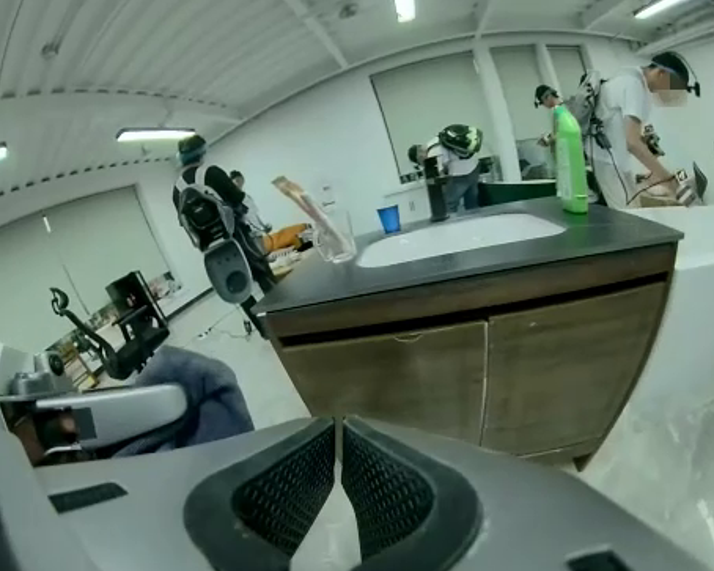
Any idea how far the surface at (263, 362) is from the surface at (260, 90)? A rough figure will do. Write numbers in words. -> Three hundred eighty-nine centimetres
Tell me: the surface at (263, 362) or the surface at (186, 327), which is nearer the camera? -> The surface at (263, 362)
In terms of depth, which comes first from the camera: the surface at (450, 283) or the surface at (189, 145)? -> The surface at (450, 283)
Of the two, the surface at (253, 345) and the surface at (236, 324), which one is farther back? -> The surface at (236, 324)
Please tell me the depth of the surface at (260, 90) as seen from the camera. A rough figure will do. Write numbers in words. -> Two hundred ninety-three centimetres
